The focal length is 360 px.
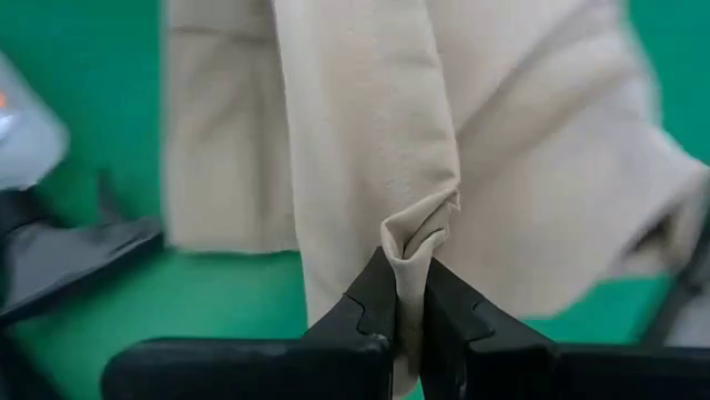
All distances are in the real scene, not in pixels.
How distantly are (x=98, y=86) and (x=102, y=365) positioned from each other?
0.578 ft

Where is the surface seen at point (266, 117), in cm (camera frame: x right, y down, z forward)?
(-5.9, -5.6, 23.3)

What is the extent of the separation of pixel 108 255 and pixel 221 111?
4.14 inches

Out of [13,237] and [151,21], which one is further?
[151,21]

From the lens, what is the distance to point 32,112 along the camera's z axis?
21.0 centimetres

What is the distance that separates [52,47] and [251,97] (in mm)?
142

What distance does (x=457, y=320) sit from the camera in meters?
0.063

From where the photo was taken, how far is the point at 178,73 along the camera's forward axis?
0.229 metres

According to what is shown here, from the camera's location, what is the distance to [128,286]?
20.7cm

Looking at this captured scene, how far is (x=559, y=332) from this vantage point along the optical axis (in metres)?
0.244

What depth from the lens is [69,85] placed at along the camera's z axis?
0.772ft

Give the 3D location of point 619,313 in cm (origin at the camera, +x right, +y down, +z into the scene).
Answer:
(18.8, 7.9, 25.6)

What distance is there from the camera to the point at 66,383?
18.9 centimetres

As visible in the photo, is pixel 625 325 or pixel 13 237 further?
pixel 625 325

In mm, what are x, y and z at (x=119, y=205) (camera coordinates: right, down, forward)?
(-146, 1, 218)

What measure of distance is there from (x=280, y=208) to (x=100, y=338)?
0.122 m

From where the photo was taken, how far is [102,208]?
0.198m

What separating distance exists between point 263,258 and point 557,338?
20.4 centimetres

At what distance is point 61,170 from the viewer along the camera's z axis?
219 mm

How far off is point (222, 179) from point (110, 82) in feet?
0.356
